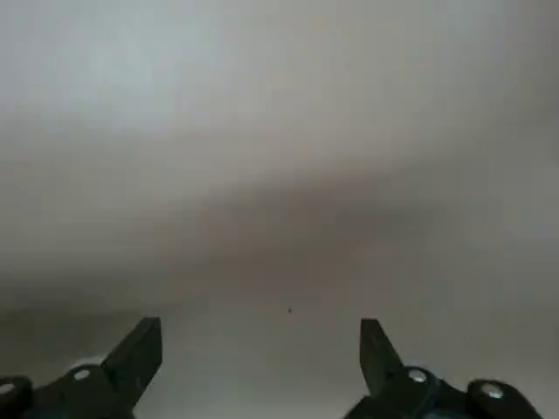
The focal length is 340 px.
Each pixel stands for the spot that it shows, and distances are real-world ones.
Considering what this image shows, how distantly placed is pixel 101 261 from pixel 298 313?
0.188 meters

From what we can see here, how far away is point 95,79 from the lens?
26.8cm

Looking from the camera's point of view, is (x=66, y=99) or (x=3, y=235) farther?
(x=3, y=235)

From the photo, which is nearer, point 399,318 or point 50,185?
point 50,185

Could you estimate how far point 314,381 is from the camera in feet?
1.137

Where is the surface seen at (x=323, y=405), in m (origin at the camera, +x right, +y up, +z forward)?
(0.045, -0.201, 0.354)

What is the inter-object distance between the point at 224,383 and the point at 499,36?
40.1 cm

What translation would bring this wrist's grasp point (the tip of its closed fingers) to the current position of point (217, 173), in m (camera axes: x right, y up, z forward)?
(-0.047, 0.086, 0.135)

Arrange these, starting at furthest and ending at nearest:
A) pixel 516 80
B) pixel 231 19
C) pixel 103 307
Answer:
pixel 103 307, pixel 516 80, pixel 231 19

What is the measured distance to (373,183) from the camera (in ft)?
0.978

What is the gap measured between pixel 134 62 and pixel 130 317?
227mm

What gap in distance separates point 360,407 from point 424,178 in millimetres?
259

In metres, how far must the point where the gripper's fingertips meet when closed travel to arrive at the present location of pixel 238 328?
0.186

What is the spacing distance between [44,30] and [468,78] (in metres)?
0.340

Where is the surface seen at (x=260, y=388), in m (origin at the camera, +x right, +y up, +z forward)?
(-0.021, -0.178, 0.346)

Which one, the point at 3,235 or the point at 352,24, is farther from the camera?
the point at 3,235

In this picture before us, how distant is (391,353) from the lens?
0.110m

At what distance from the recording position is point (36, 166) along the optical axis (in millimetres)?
283

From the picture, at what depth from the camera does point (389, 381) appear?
0.314 ft

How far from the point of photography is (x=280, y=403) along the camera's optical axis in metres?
0.351

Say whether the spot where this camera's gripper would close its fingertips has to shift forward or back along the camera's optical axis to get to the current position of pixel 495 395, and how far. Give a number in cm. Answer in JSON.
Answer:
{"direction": "back", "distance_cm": 7.0}

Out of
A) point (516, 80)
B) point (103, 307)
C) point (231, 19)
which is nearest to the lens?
point (231, 19)

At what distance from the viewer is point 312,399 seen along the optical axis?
0.352m

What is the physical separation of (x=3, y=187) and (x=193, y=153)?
0.165 m

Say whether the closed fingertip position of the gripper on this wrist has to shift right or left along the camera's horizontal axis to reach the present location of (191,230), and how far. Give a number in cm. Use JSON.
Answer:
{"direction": "left", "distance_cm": 7.1}

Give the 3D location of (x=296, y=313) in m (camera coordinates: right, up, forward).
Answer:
(0.015, -0.096, 0.327)

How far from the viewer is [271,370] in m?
0.342
